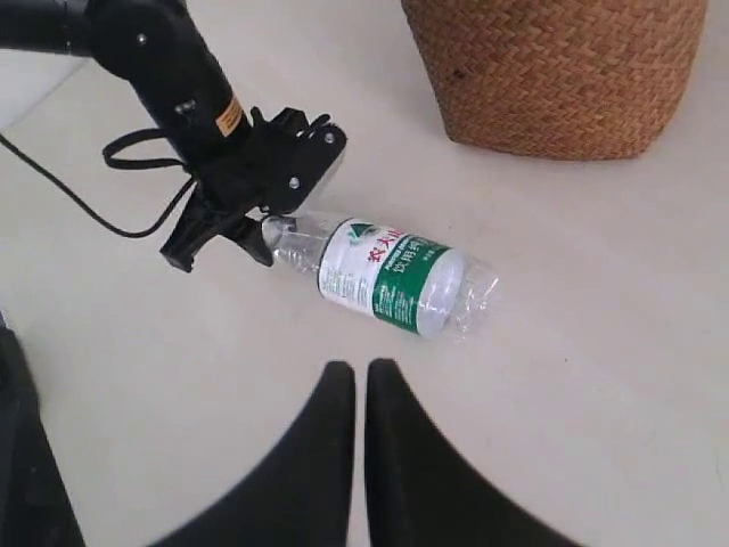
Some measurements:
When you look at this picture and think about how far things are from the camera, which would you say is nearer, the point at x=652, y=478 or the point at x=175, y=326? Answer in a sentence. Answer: From the camera's viewpoint, the closer of the point at x=652, y=478 and the point at x=175, y=326 is the point at x=652, y=478.
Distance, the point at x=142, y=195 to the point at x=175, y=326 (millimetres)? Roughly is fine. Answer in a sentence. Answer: The straight-line distance between the point at x=142, y=195 and the point at x=175, y=326 is 205 millimetres.
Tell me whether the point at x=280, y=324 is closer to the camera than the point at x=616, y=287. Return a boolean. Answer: False
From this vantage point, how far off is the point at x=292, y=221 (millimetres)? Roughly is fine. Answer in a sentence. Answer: Relative to the camera, the point at x=292, y=221 sits at a depth of 446 millimetres.
